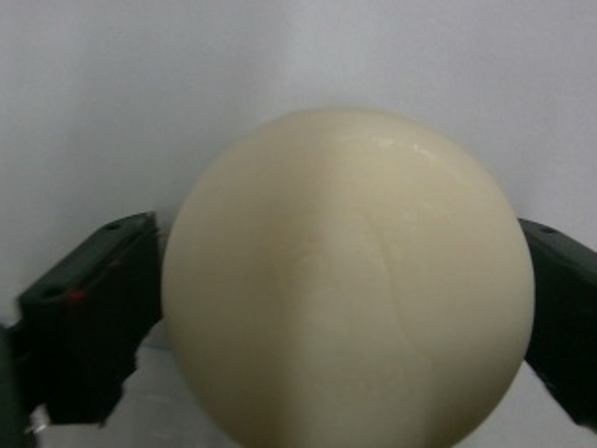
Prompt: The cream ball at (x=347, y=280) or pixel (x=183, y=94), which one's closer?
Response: cream ball at (x=347, y=280)

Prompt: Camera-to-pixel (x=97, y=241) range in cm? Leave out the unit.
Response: 7.6

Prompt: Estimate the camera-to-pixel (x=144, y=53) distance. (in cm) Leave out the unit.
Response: 9.6

